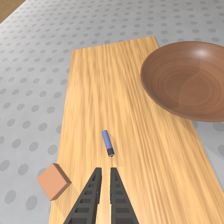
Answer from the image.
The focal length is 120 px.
Input: Length of the straight line joining the bowl @ [201, 81] and the block @ [54, 181]?
Output: 31.4 centimetres.
Input: Does the block @ [54, 181] or the bowl @ [201, 81] sit farther from the camera?
Output: The bowl.
Input: the camera and the point at [124, 5] less than 80 centimetres apart? (Y/N)
Output: Y.
Input: What's the depth of the battery @ [108, 143] in this frame?
Output: 20.1 centimetres.
Input: Range to the point at [208, 143]?
Output: 19.3 centimetres.
Input: Out of the point at [10, 72] and the point at [122, 21], which one is the farther away?
Output: The point at [122, 21].
Input: Tell me the distance from the viewpoint to the point at [31, 61].
Output: 36.4 centimetres.
Input: Which one is more in the foreground, the point at [29, 145] or the point at [124, 5]?
Output: The point at [29, 145].
